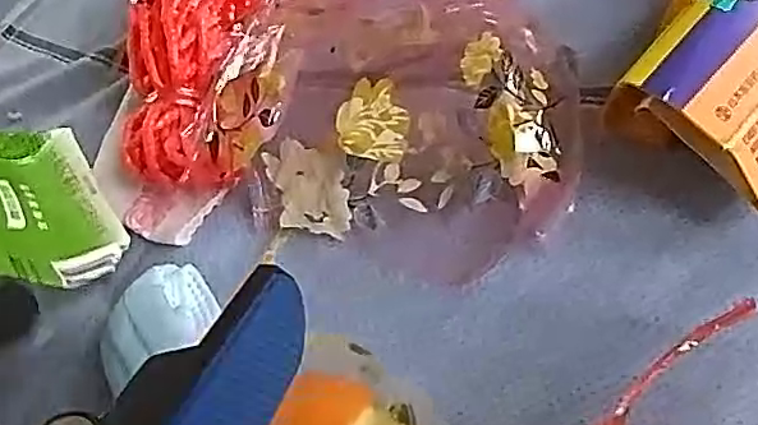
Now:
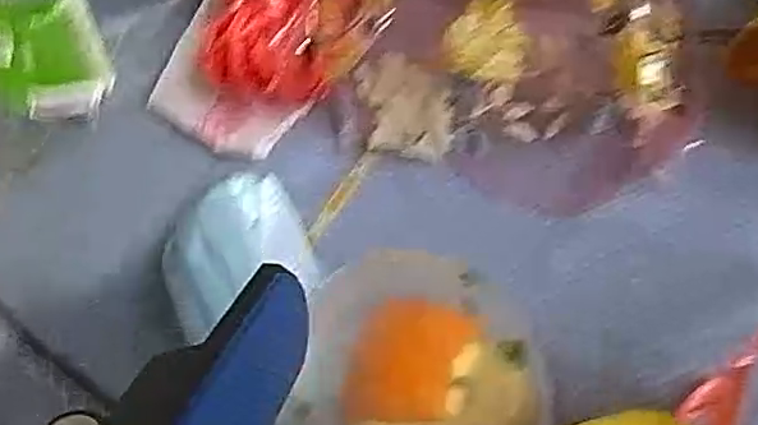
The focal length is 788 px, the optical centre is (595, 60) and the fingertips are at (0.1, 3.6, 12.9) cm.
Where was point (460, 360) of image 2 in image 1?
out of view
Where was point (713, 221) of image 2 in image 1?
[594, 278]
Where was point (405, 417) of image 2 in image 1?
out of view
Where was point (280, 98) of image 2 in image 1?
[195, 187]
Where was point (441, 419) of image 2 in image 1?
out of view
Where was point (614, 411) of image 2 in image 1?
out of view
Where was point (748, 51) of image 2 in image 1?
[620, 110]
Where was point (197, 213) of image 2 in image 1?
[125, 303]
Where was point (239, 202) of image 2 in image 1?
[163, 289]
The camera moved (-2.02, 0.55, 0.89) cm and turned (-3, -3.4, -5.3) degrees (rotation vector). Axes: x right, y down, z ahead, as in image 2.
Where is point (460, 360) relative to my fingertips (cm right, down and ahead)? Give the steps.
Same point in image 1: out of view, so can't triangulate
Depth by eye ≈ 13.1 cm
Right of the camera ≈ -2.4 cm
Down from the camera ≈ 5.3 cm
From the fingertips = (right, down, depth) - fingertips = (-2.4, 5.3, 13.1) - (0.1, 3.6, 12.9) = (-2.5, 1.7, 0.2) cm
If I closed now, would that point be between the fingertips? maybe
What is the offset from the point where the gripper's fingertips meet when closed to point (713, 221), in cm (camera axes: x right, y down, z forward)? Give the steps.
Same point in image 1: (594, 278)
Lens distortion: small
Corrected for the turn = (594, 278) rotated by (3, 3.4, 5.3) degrees = (622, 236)
Disparity in x = 622 - 713 = -91 px
Pixels from centre = 622 - 595 = 27 px
Depth = (focal length * move right - pixels from centre * move ahead) / disparity = (788 * (-2.02) - 27 * 0.89) / (-91) = (-1591.76 - 24.03) / (-91) = -1615.79 / (-91) = 17.8 cm
Right of the camera = (x - centre x) * depth / focal length = (713 - 595) * 17.8 / 788 = 2.7 cm
Down from the camera = (y - centre y) * depth / focal length = (221 - 60) * 17.8 / 788 = 3.6 cm
From the fingertips = (right, down, depth) - fingertips = (2.7, 3.6, 17.8) - (0.1, 3.6, 12.9) = (2.6, 0.0, 4.9) cm
If I closed now, would that point be between the fingertips? no
